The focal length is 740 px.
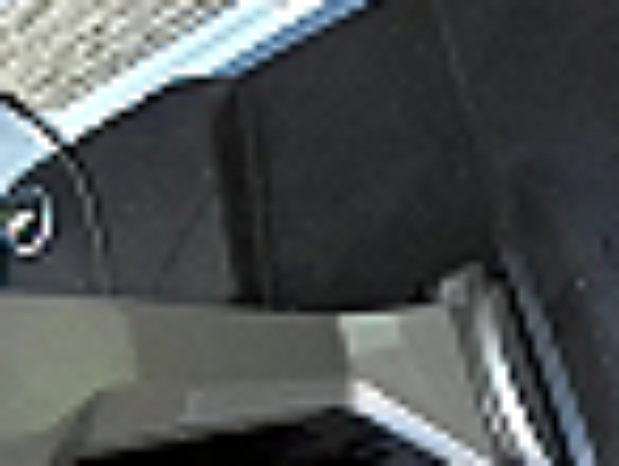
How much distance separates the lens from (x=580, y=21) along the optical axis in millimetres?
429

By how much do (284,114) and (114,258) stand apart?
0.17m

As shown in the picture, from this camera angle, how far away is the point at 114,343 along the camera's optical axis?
0.17 meters

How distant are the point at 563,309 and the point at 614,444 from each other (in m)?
0.08

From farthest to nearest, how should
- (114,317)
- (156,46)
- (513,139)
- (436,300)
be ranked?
(156,46)
(513,139)
(436,300)
(114,317)

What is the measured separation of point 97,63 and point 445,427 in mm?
670

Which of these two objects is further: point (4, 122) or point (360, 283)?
point (4, 122)

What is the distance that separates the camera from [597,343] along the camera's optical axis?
1.230ft

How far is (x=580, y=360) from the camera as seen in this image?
378 millimetres

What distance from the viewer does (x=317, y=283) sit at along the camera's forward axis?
1.678 ft

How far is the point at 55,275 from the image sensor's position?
0.61 metres

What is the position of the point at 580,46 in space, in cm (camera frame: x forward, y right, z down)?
(42.4, 15.9, -10.9)

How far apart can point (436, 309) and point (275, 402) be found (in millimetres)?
109

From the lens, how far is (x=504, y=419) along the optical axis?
310 mm

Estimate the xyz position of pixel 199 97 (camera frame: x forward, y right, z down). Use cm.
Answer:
(58.4, -7.9, -10.0)

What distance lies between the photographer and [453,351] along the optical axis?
30.8 centimetres

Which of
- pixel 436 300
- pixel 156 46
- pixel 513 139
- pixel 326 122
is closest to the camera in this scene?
pixel 436 300

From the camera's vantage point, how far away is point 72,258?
0.61 m

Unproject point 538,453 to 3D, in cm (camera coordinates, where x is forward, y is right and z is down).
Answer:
(31.7, 10.3, 10.0)

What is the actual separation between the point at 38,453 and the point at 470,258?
345 mm

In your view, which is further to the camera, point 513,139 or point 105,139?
point 105,139

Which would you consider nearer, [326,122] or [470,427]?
[470,427]

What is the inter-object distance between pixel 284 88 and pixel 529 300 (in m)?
0.30
